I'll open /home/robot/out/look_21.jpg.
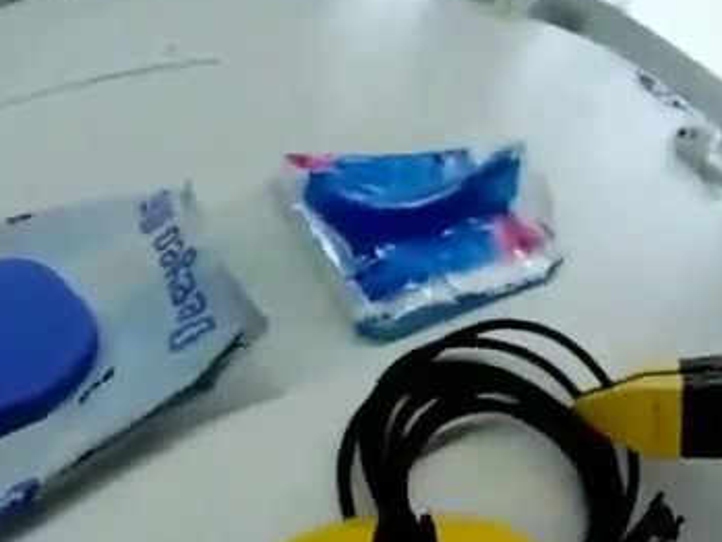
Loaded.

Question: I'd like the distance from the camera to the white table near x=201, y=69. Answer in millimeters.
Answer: The depth is 312 mm.

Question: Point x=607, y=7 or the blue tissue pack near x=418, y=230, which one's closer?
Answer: The blue tissue pack near x=418, y=230 sits closer.

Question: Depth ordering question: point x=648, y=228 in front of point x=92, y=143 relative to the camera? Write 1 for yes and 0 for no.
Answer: 0

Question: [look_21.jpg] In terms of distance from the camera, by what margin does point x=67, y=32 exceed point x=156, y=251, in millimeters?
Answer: Around 210 mm, I think.

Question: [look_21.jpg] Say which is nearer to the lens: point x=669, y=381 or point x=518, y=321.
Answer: Point x=669, y=381 is nearer.

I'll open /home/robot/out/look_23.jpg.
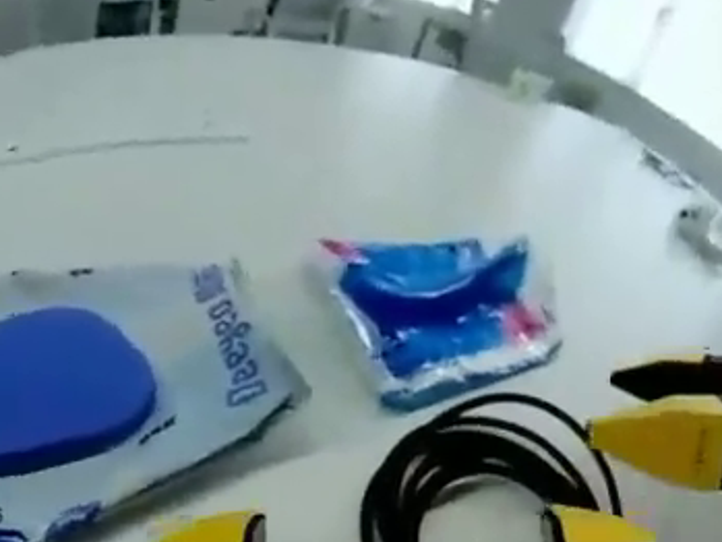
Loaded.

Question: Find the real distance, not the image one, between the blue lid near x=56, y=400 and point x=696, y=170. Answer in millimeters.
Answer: Around 2428 mm.

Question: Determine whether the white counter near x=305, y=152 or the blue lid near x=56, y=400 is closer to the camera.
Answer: That would be the blue lid.

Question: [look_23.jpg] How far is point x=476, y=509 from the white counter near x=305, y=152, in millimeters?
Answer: Best guess: 322 mm.

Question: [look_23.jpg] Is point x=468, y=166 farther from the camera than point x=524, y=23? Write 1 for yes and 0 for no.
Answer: 0

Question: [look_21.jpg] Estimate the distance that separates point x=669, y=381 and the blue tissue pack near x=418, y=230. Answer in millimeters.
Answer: 124 mm or so.

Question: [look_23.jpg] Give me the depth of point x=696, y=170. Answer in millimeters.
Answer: I'd estimate 1689 mm.

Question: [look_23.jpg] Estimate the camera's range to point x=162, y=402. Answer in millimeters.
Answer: Depth: 152 mm.

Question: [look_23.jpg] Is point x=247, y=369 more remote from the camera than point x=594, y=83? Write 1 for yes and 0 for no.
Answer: 0

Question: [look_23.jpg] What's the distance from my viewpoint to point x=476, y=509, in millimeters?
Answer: Roughly 156 mm.

